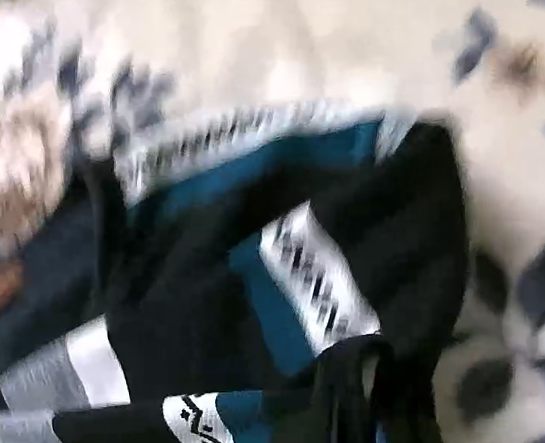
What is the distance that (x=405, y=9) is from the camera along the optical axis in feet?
0.67

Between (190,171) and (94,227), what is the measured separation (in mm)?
56

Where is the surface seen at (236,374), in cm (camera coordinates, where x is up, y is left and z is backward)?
(-5.9, 1.5, -17.2)

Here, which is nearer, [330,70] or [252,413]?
[252,413]

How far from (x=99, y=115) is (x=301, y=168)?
13.5 cm

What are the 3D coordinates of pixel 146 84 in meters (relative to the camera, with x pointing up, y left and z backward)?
(0.075, 0.071, -0.241)

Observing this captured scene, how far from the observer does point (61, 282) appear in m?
0.22

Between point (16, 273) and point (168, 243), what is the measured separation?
11.8cm

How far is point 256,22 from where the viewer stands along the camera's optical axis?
0.23 m

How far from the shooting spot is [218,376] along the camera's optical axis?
0.572 feet

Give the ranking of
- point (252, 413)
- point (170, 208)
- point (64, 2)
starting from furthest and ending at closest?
point (64, 2)
point (170, 208)
point (252, 413)

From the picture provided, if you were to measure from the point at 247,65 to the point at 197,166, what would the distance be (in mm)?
60

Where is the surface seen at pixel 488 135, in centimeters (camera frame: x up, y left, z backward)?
(3.8, -8.9, -17.6)

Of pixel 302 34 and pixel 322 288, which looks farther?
pixel 302 34

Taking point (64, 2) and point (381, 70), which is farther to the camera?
point (64, 2)

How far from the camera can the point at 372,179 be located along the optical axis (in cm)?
15.1

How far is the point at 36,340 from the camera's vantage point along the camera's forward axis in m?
0.22

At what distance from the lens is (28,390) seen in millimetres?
215

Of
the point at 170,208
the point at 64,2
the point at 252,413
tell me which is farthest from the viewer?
the point at 64,2

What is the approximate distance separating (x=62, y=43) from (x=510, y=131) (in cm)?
28.6

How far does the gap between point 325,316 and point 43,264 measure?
0.17 m

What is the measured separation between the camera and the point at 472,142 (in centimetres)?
17.7

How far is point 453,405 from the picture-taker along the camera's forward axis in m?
0.15
